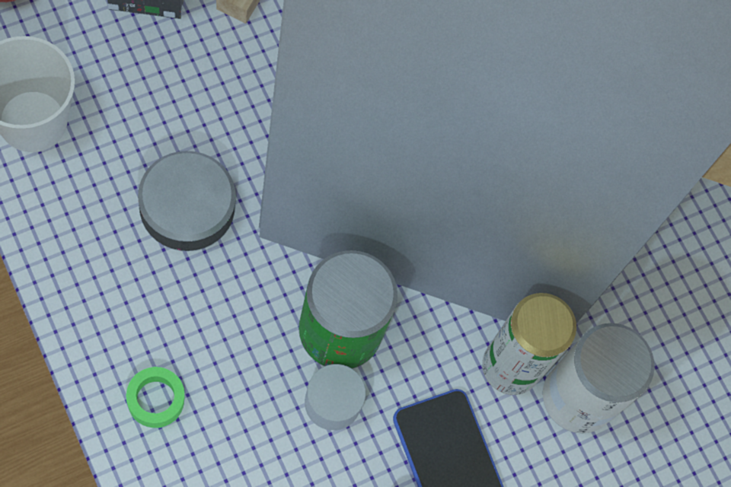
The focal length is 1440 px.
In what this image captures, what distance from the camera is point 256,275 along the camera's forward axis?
1.271 meters

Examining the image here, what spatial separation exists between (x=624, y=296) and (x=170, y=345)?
1.342ft

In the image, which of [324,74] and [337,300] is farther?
[337,300]

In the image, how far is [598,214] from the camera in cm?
102.4

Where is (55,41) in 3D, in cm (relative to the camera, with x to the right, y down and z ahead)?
(-28.6, -18.7, 132.7)

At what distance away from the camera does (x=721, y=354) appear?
4.243ft

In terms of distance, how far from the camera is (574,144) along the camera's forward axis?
0.940m

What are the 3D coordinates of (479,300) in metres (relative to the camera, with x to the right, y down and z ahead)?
(0.100, 0.050, 1.256)

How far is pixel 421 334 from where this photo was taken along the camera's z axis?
1.269m

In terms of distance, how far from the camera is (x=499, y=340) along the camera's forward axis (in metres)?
1.187

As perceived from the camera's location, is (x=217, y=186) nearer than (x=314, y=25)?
No

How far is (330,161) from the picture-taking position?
108.6 centimetres

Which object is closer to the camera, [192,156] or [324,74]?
[324,74]

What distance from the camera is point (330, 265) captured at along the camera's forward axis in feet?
3.822

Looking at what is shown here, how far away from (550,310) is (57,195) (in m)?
0.452

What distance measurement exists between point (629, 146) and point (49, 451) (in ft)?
4.150

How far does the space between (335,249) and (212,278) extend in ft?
0.369

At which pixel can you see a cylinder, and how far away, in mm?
[334,397], 1204 mm
